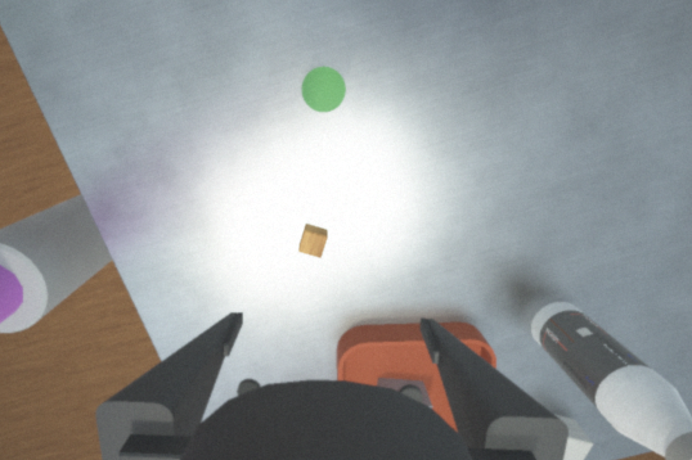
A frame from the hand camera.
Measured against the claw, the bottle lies right.
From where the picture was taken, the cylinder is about 26 cm away.
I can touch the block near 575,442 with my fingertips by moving 24 cm to the right, 24 cm down and 19 cm forward.
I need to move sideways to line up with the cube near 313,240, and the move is 2 cm to the left.
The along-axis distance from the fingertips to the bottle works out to 10 cm.
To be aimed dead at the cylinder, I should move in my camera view up.
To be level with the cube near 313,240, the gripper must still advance 18 cm.
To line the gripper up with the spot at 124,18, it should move 16 cm to the left and 15 cm up.
